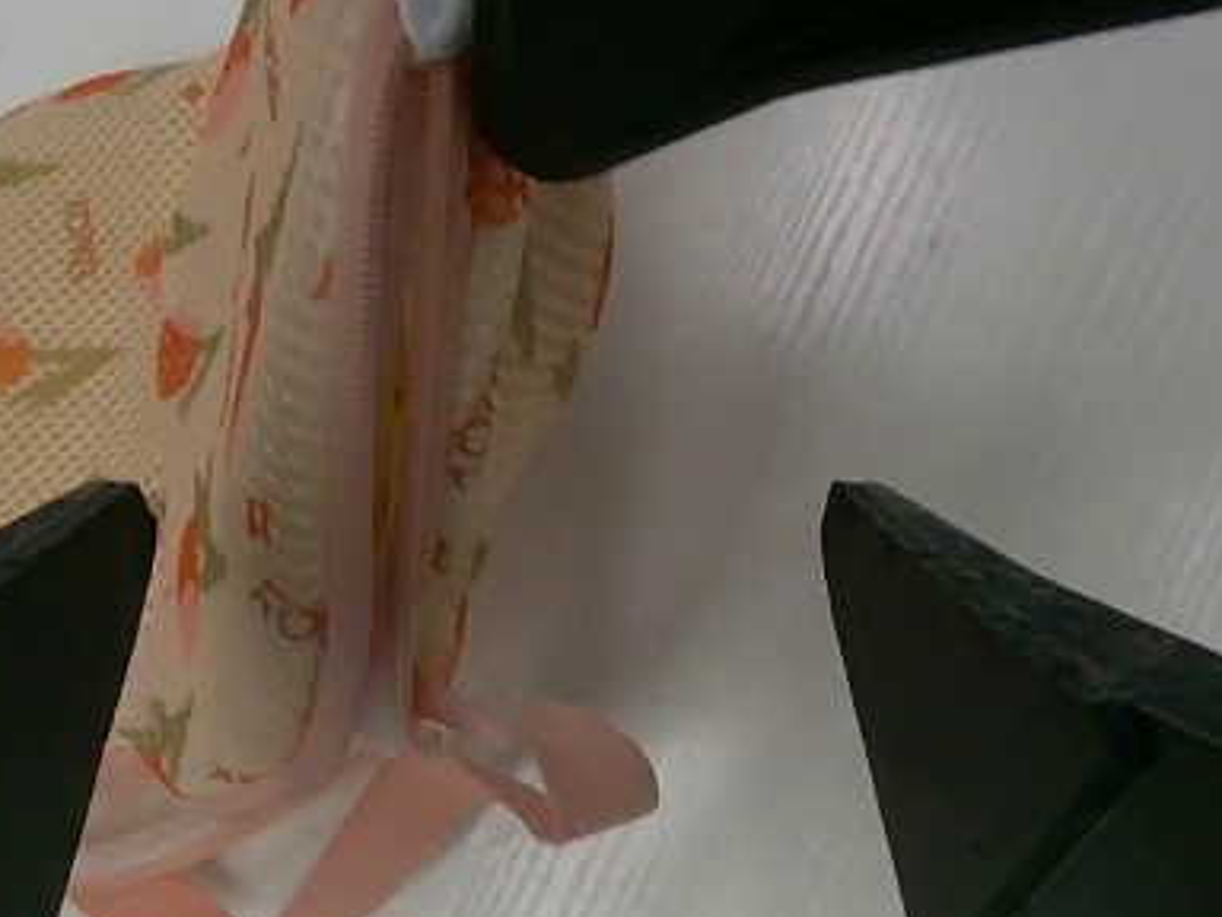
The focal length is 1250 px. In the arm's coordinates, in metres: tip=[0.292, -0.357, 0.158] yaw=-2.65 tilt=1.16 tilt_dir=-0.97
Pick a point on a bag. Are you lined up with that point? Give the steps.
Bag: pixel (100, 319)
Where the gripper would land if it went straight down: (482, 503)
Gap right in the picture: about -0.113 m
Gap up in the picture: about 0.057 m
Picture right, in the arm's axes = (cos(yaw), sin(yaw)) = (cos(-2.65), sin(-2.65)) = (-0.882, -0.472)
Picture up, in the arm's axes = (-sin(yaw), cos(yaw)) = (0.472, -0.882)
Move = gap right * picture right + gap up * picture up = -0.113 * (-0.882, -0.472) + 0.057 * (0.472, -0.882) = (0.127, 0.003) m
New position = tip + move = (0.292, -0.357) + (0.127, 0.003) = (0.419, -0.354) m
Distance to move = sqrt(0.127^2 + 0.003^2) = 0.127 m
Lined up (within 0.02 m)? 0.127 >= 0.02, so no
